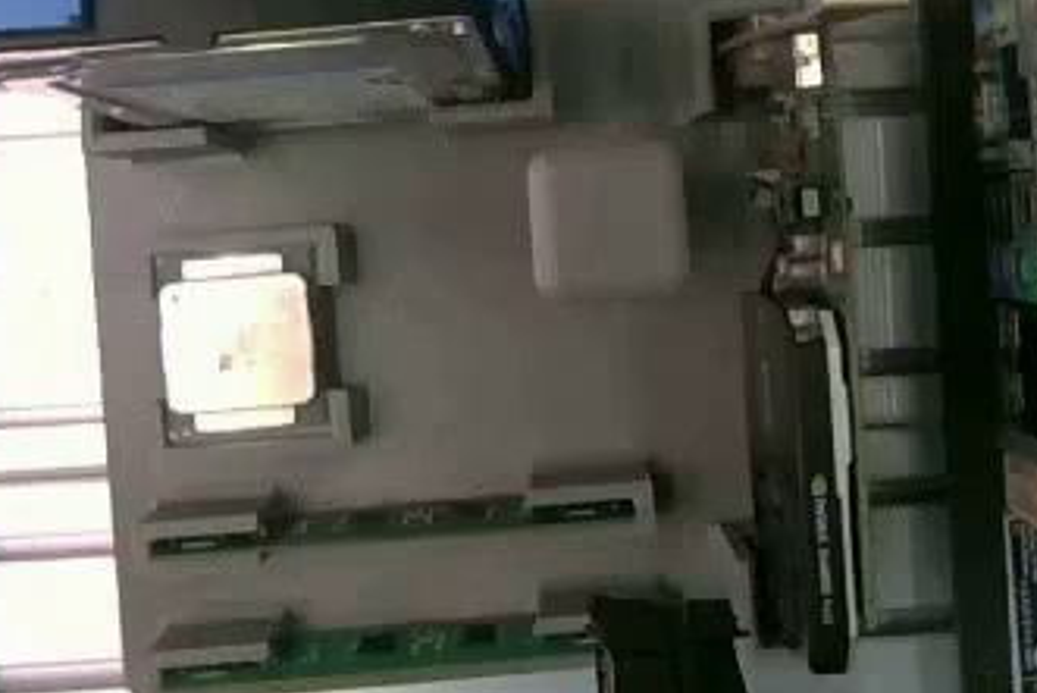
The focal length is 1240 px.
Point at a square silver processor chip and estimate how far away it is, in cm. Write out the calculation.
Position in the image: (236, 327)
Edges: (231, 260), (243, 429)
Size in the image = sqrt((243 - 231)^2 + (429 - 260)^2) = 169 px
Actual size ≈ 4.8 cm
Depth = focal length * actual size / size in the image = 1240 * 4.8 / 169 = 35.2 cm
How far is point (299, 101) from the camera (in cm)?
30.3
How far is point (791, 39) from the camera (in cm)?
29.5
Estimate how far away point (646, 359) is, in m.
0.366
